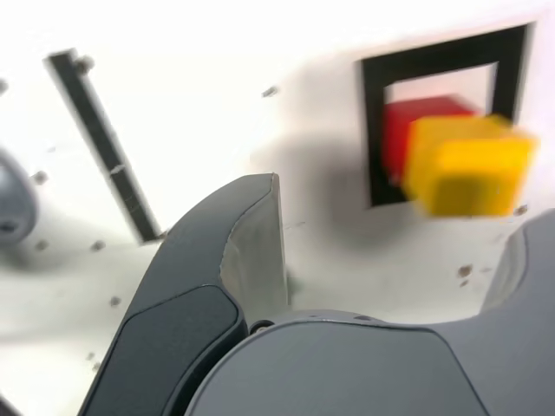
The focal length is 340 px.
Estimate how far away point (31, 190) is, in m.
0.263
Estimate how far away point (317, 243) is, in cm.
27.6
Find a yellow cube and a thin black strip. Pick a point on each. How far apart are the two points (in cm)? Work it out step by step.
Yellow cube: pixel (466, 162), depth: about 14.3 cm
Thin black strip: pixel (88, 112), depth: about 22.8 cm
Difference in the image plane: about 21.4 cm
Depth difference = 22.8 - 14.3 = 8.5 cm
Straight-line distance = sqrt(difference in the image plane^2 + depth difference^2) = sqrt(21.4^2 + 8.5^2) = 23.0 cm
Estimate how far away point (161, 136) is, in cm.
23.5
